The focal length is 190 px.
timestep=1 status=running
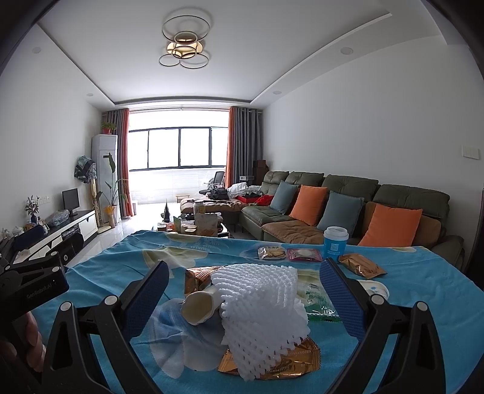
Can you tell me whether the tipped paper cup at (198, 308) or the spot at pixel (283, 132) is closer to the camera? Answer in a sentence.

From the camera's viewpoint, the closer of the tipped paper cup at (198, 308) and the spot at pixel (283, 132) is the tipped paper cup at (198, 308).

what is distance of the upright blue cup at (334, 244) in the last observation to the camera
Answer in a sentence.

From where the picture was taken, the upright blue cup at (334, 244) in the last observation is about 0.37 m away.

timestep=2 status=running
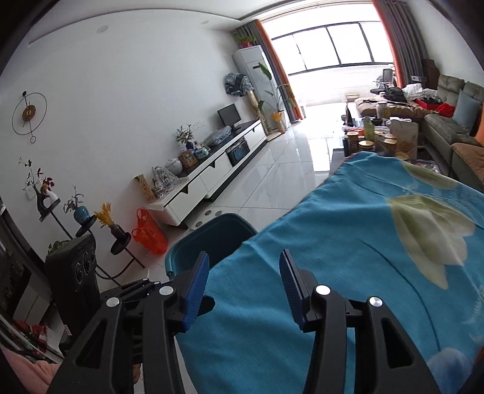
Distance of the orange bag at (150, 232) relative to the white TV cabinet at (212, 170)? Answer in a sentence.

The distance from the white TV cabinet at (212, 170) to the orange bag at (150, 232) is 0.91 m.

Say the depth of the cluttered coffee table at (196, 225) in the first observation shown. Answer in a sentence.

The cluttered coffee table at (196, 225) in the first observation shown lies at roughly 1.23 m from the camera.

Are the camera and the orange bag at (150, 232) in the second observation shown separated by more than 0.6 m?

yes

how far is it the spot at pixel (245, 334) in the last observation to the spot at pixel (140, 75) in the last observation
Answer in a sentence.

The straight-line distance between the spot at pixel (245, 334) in the last observation and the spot at pixel (140, 75) in the last observation is 2.38 m.

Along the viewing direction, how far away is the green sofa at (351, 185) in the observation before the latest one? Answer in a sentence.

Measured from the camera, the green sofa at (351, 185) in the observation before the latest one is 1.56 m away.

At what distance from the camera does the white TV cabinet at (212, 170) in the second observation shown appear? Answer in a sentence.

Looking through the camera, the white TV cabinet at (212, 170) in the second observation shown is about 1.95 m away.

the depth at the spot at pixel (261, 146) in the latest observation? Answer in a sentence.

Measured from the camera, the spot at pixel (261, 146) in the latest observation is 2.77 m away.

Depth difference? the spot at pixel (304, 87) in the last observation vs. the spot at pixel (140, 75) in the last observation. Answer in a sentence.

The depth of the spot at pixel (304, 87) in the last observation exceeds that of the spot at pixel (140, 75) in the last observation by 2.33 m.

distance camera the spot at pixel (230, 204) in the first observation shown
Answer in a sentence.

Along the camera's viewing axis, the spot at pixel (230, 204) in the first observation shown is 2.62 m out.

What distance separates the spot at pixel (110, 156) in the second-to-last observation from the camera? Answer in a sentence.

The estimated depth of the spot at pixel (110, 156) in the second-to-last observation from the camera is 2.64 m.

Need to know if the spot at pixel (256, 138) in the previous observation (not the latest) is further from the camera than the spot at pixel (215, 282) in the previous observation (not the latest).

yes

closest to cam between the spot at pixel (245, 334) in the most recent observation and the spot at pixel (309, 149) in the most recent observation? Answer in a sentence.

Of the spot at pixel (245, 334) in the most recent observation and the spot at pixel (309, 149) in the most recent observation, the shallower in depth is the spot at pixel (245, 334) in the most recent observation.

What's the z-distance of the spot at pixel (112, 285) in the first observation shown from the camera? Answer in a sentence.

The depth at the spot at pixel (112, 285) in the first observation shown is 0.26 m.

